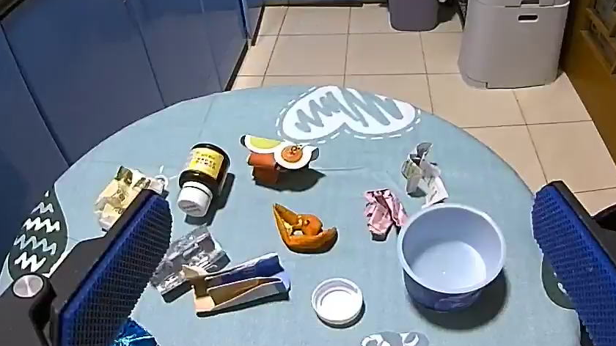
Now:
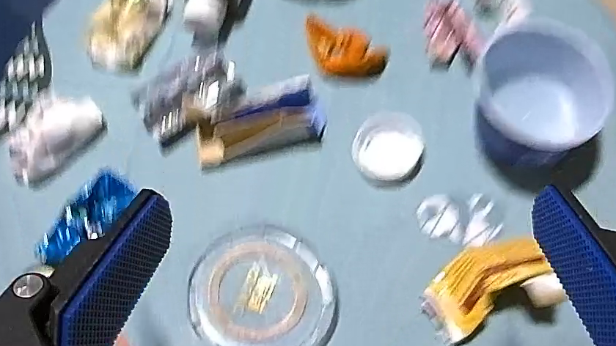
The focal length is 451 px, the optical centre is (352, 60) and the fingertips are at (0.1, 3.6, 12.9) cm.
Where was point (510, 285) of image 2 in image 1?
out of view
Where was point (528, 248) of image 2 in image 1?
out of view
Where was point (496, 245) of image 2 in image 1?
out of view
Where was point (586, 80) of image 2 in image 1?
[489, 243]
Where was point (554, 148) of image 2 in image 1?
[464, 294]
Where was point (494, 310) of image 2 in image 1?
out of view
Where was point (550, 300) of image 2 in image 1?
out of view
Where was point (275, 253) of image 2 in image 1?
out of view
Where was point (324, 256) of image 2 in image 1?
out of view
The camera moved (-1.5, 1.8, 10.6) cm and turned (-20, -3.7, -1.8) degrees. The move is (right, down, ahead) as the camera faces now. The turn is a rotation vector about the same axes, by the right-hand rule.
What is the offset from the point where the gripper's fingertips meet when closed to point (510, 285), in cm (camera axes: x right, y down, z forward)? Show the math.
In image 1: out of view, so can't triangulate
Depth: about 18.9 cm
Right of the camera: about 7.6 cm
Down from the camera: about 10.9 cm
From the fingertips = (right, down, depth) - fingertips = (7.6, 10.9, 18.9) - (0.1, 3.6, 12.9) = (7.5, 7.3, 6.0) cm
Between the fingers? no
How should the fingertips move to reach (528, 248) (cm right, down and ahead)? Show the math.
In image 1: out of view, so can't triangulate
Depth: about 20.6 cm
Right of the camera: about 9.1 cm
Down from the camera: about 9.7 cm
From the fingertips = (right, down, depth) - fingertips = (9.1, 9.7, 20.6) - (0.1, 3.6, 12.9) = (9.0, 6.1, 7.7) cm
Between the fingers? no
